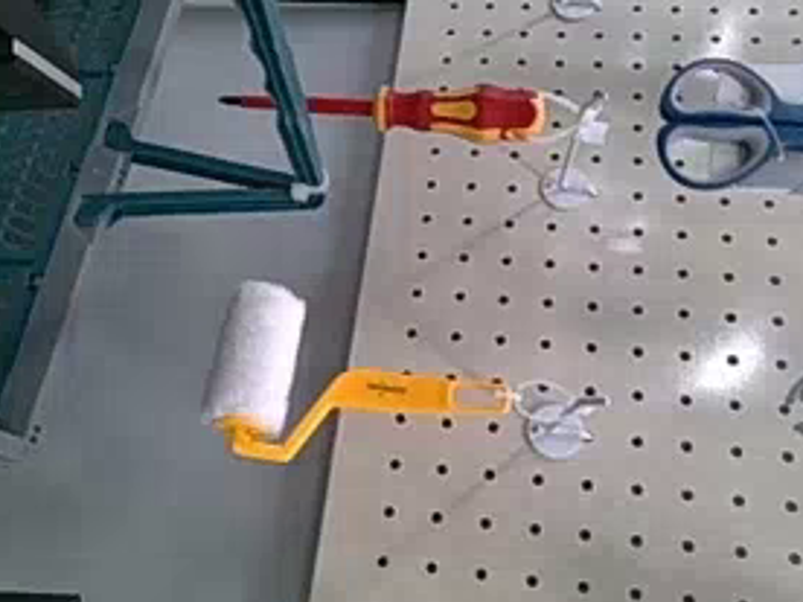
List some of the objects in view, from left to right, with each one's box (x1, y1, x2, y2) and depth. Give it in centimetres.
1. yellow paint roller: [204, 282, 512, 462]; 31.3 cm
2. red screwdriver: [218, 84, 547, 143]; 36.4 cm
3. white suction hook: [515, 381, 608, 459]; 38.3 cm
4. white suction hook: [538, 93, 608, 209]; 44.0 cm

